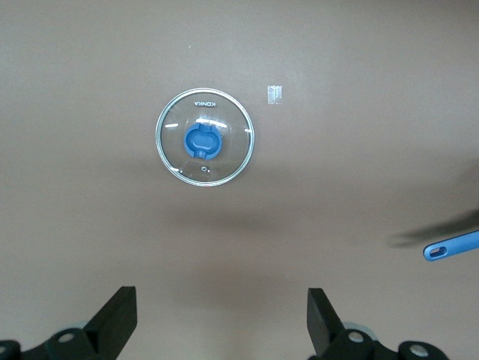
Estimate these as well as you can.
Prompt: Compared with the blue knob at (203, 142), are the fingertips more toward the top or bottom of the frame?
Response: bottom

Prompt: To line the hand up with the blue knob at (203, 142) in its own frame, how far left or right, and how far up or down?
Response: left: 5.1 cm; up: 10.1 cm

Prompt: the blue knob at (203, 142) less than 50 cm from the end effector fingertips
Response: yep

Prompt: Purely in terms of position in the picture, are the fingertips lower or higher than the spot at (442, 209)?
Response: lower

